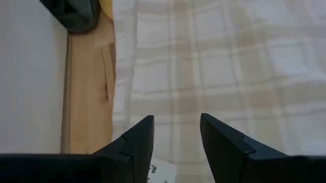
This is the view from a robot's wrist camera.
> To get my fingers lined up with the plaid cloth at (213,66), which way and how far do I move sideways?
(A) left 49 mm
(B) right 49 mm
(B)
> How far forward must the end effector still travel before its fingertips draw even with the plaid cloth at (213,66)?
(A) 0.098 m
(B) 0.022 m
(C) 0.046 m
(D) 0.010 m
(A)
